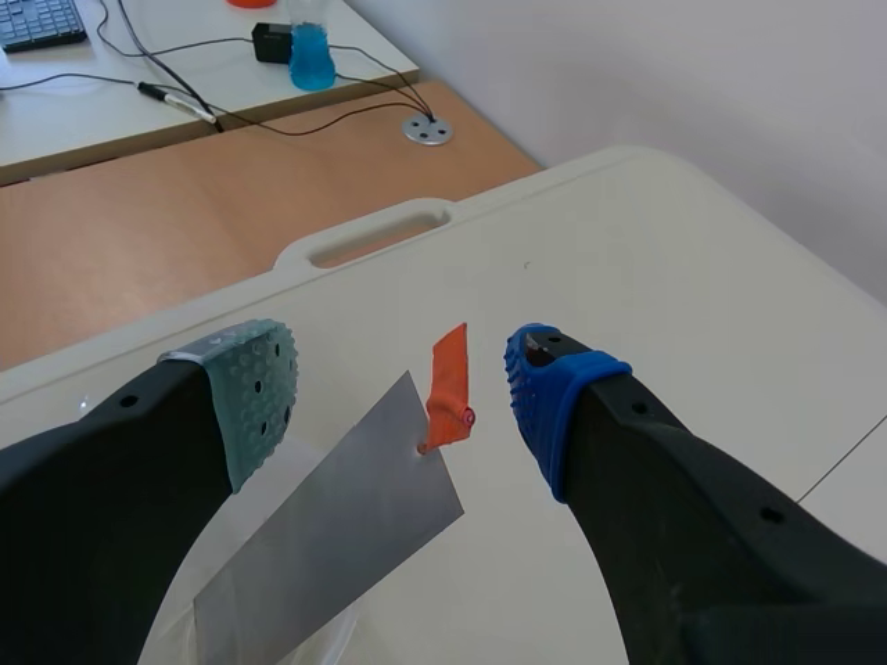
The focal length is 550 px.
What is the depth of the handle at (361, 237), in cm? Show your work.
Actual span ≈ 12.8 cm
Endpoints: (275, 267), (454, 205)
Apparent span = √((454 − 275)² + (267 − 205)²) = 189 px
Depth = focal length × actual span / apparent span = 550 × 12.8 / 189 = 37.2 cm
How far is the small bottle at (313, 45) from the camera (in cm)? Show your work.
Actual span ≈ 5.0 cm
Endpoints: (292, 45), (327, 45)
Apparent span = 327 − 292 = 35 px
Depth = focal length × actual span / apparent span = 550 × 5.0 / 35 = 78.6 cm
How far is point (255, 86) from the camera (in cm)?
80.1
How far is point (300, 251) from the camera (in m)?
0.35
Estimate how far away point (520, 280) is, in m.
0.34
